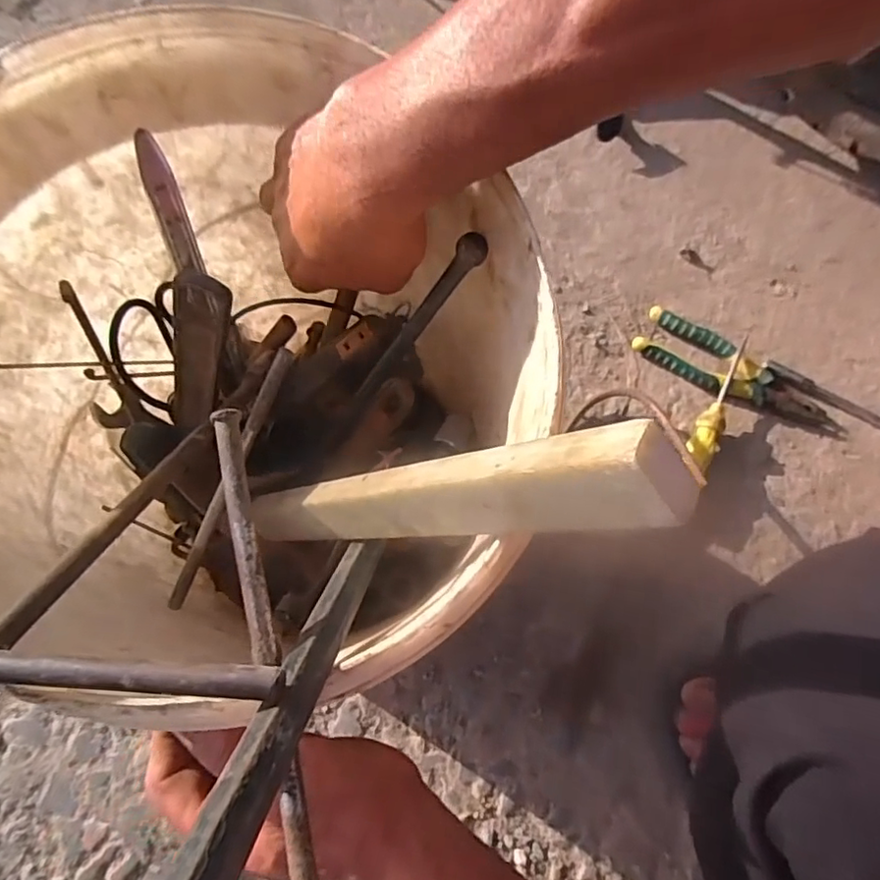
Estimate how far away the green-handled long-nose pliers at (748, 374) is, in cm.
59.9
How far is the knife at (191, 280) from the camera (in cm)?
37.6
